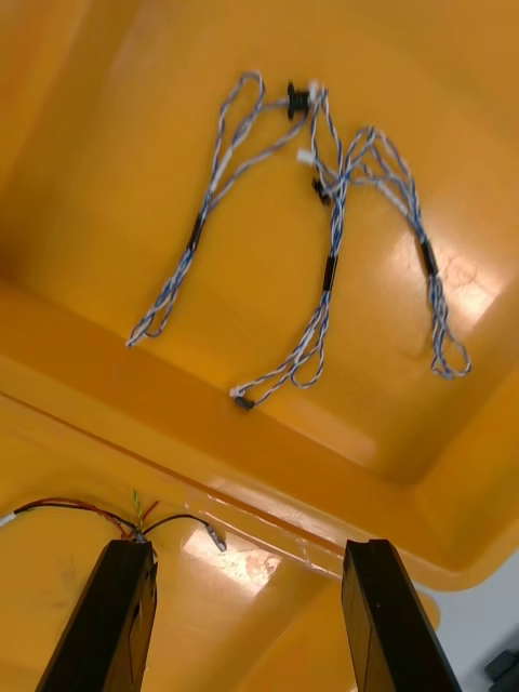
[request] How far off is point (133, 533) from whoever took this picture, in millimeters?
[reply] 276mm
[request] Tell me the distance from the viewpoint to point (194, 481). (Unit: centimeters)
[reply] 19.9cm
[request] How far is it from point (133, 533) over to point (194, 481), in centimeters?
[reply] 10.9cm
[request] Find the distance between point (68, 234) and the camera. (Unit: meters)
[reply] 0.218m
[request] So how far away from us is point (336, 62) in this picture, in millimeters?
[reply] 201mm
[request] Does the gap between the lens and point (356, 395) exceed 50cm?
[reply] no
